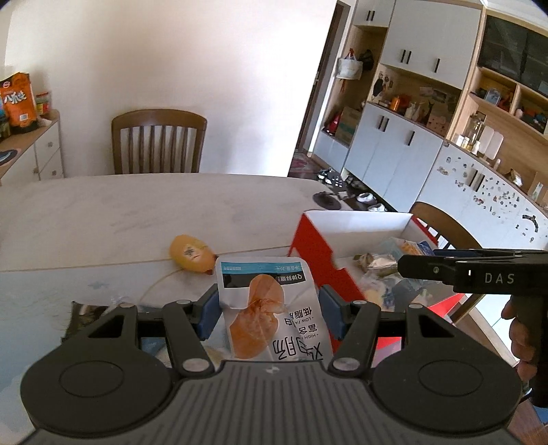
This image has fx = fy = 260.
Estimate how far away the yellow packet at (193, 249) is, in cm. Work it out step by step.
Real size: about 5.0 cm
Edge pixels: (187, 270), (197, 238)
Size in pixels = sqrt((197 - 187)^2 + (270 - 238)^2) = 34 px
Depth = focal length * real size / size in pixels = 260 * 5.0 / 34 = 38.2 cm
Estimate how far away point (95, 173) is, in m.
1.058
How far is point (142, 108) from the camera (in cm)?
98.9
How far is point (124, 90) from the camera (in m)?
0.895
